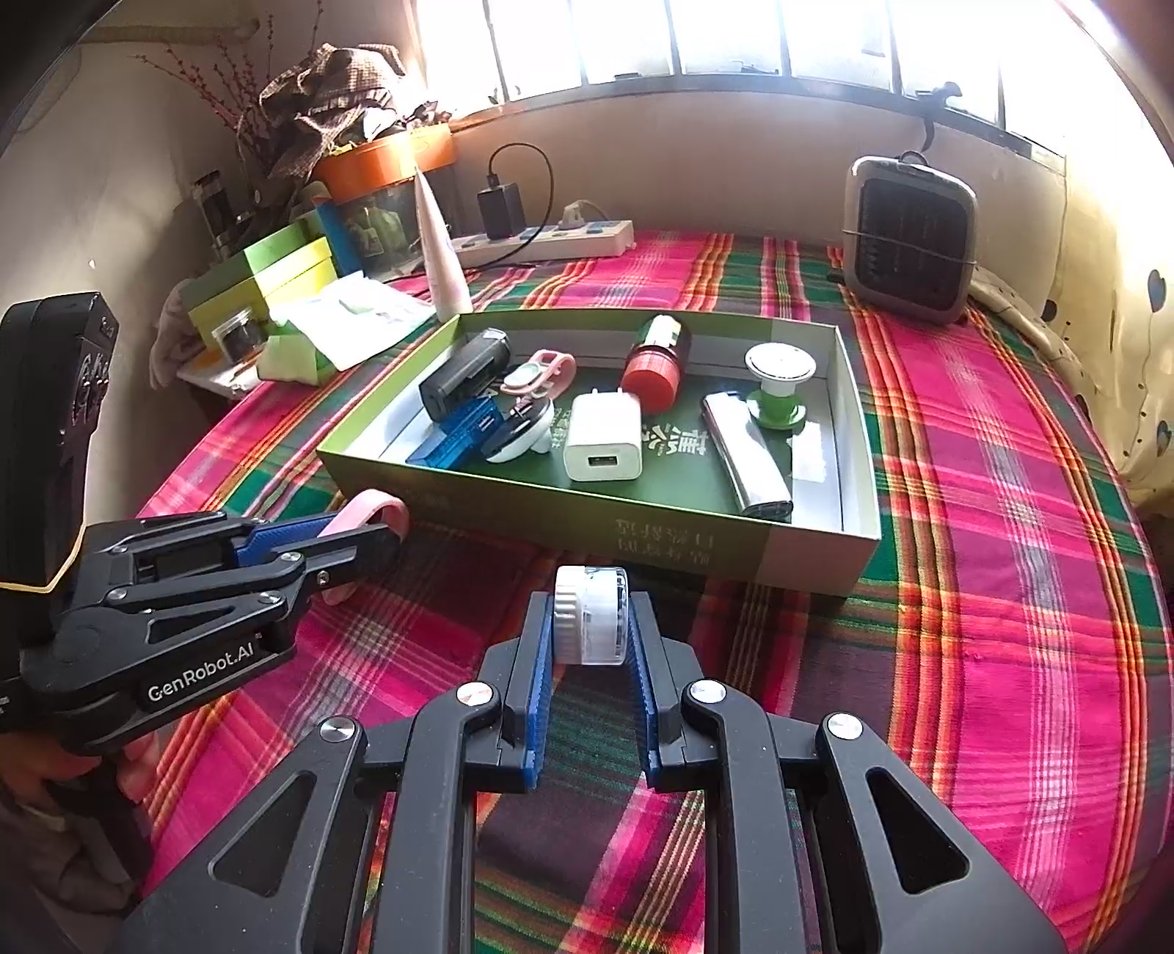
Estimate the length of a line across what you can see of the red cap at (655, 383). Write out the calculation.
True span ≈ 2.7 cm
Edge pixels: (623, 374), (677, 390)
Apparent span = sqrt((677 - 623)^2 + (390 - 374)^2) = 56 px
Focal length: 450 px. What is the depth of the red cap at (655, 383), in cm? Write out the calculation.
Depth = focal length * true span / apparent span = 450 * 2.7 / 56 = 21.7 cm
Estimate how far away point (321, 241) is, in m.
0.52
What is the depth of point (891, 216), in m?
0.24
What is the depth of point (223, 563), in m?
0.13
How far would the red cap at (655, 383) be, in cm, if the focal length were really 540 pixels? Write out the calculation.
Depth = focal length * true span / apparent span = 540 * 2.7 / 56 = 26.0 cm
